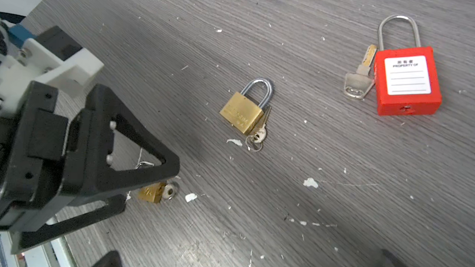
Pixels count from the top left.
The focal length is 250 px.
If the small brass padlock at pixel (240,111) and the larger padlock at pixel (406,78) were accidentally swapped, on which side of the small brass padlock at pixel (240,111) would the larger padlock at pixel (406,78) then be, right or left? -> Left.
On the horizontal interval spanning the centers of the small brass padlock at pixel (240,111) and the key at pixel (359,83), which end, left or right, is the small brass padlock at pixel (240,111) at? -> Left.
